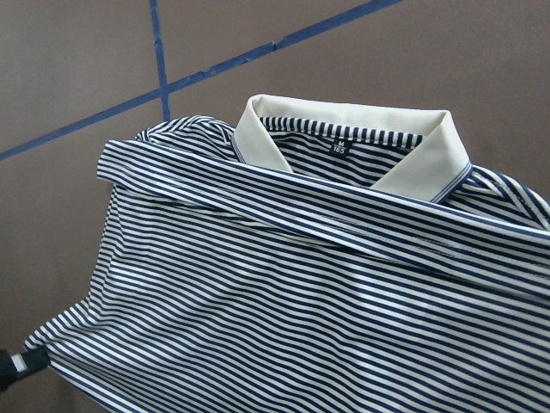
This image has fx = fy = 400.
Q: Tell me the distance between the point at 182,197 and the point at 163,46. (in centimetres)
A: about 18.3 centimetres
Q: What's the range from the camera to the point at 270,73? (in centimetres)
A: about 35.4 centimetres
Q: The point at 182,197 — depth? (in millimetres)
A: about 319 millimetres
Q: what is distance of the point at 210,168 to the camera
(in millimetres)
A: about 306 millimetres
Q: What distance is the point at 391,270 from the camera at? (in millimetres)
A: about 258 millimetres
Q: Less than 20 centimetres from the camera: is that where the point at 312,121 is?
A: no
